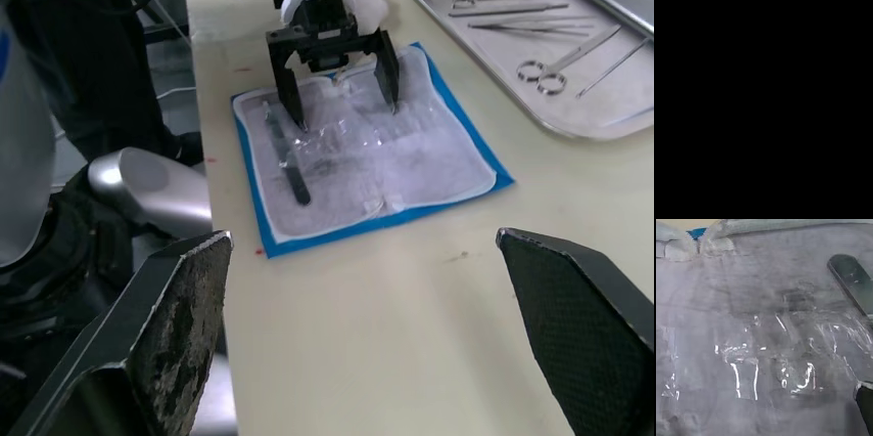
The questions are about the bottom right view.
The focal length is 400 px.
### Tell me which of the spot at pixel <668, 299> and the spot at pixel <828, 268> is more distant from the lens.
the spot at pixel <828, 268>

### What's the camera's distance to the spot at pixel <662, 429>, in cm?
9.6 centimetres

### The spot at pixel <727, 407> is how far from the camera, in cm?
10.4 centimetres

